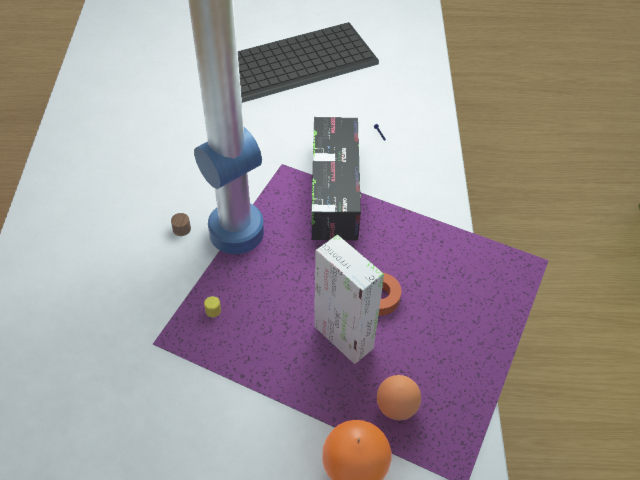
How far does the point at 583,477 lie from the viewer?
5.361 ft

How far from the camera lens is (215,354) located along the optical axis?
102.3cm

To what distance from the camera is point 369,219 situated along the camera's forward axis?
1.18m

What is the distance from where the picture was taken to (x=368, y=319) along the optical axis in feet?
3.11

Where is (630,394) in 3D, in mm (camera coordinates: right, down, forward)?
(733, 365, 1761)

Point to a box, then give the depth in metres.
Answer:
(335, 179), 1.136 metres

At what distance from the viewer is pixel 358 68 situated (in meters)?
1.40

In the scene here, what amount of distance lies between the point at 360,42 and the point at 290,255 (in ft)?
1.70

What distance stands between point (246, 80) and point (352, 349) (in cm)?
59.6

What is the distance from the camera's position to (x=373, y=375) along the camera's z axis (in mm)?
1006

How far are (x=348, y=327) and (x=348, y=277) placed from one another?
102mm

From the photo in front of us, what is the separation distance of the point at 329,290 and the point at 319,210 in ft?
0.61

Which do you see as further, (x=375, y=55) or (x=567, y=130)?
(x=567, y=130)

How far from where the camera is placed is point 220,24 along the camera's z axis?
32.56 inches

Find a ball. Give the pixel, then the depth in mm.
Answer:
(398,397), 928 mm

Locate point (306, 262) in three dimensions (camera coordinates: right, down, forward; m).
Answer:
(-0.020, 0.034, 1.123)

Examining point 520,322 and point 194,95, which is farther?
point 194,95

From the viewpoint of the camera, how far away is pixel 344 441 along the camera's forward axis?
871 mm

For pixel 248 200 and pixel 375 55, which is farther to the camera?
pixel 375 55
